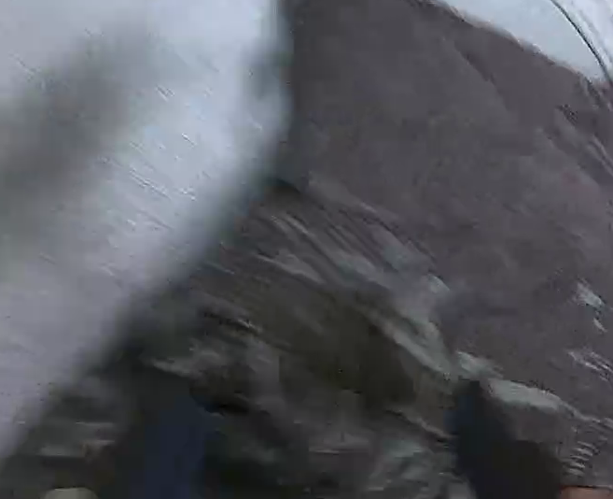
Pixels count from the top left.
### What's the straight distance from the spot at pixel 307,184 over to the spot at pixel 418,65, in cm?
8.9

### Which is farther from the spot the photo was taken from, the spot at pixel 469,128 or the spot at pixel 307,184?
spot at pixel 469,128

### Taking the spot at pixel 158,434 as the closer one, how much farther is the spot at pixel 20,335, in cm?
5.8

### distance from the spot at pixel 390,451 to the spot at pixel 430,64, in cm?
15.6

### Hey, which is nearer the camera, the spot at pixel 390,451 or the spot at pixel 418,65?
spot at pixel 390,451

### distance camera the spot at pixel 430,64
In cm, please.
22.9

